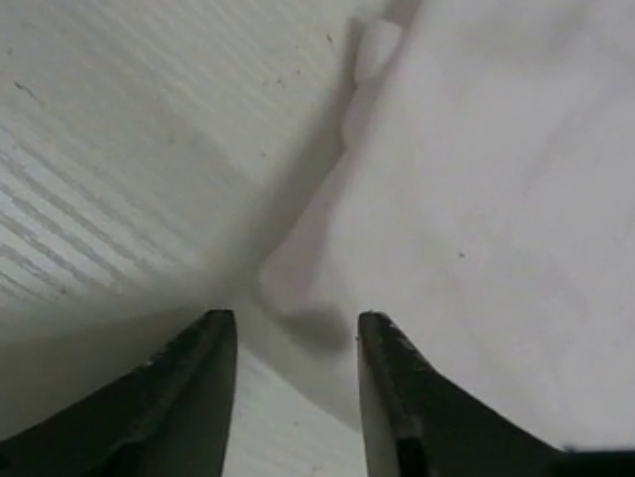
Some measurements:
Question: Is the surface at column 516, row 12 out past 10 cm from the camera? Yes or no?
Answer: yes

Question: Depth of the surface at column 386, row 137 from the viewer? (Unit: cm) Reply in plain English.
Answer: The distance from the camera to the surface at column 386, row 137 is 18.6 cm.

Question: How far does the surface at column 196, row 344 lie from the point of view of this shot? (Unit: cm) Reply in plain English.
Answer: The surface at column 196, row 344 has a depth from the camera of 12.3 cm.

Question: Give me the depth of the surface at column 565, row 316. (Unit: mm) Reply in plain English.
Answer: Measured from the camera, the surface at column 565, row 316 is 262 mm away.

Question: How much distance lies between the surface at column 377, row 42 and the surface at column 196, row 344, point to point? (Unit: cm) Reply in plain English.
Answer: The segment joining the surface at column 377, row 42 and the surface at column 196, row 344 has a length of 9.4 cm.

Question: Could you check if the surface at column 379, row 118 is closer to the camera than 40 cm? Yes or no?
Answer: yes

